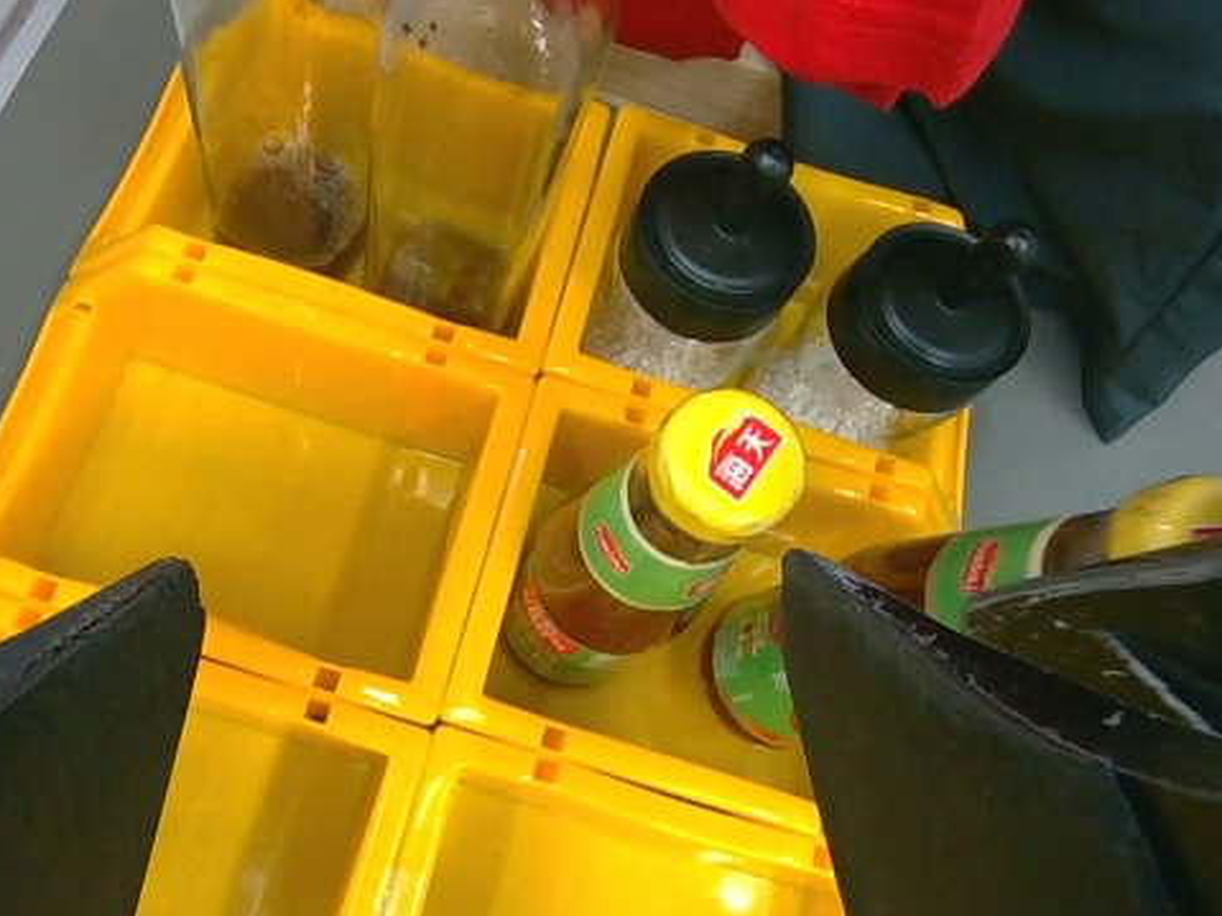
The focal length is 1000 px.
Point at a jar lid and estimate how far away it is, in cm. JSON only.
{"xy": [718, 246], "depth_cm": 32.4}
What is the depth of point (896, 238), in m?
0.334
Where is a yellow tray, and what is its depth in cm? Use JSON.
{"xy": [253, 435], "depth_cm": 39.7}
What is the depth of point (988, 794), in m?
0.086
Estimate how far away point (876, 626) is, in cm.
11.2
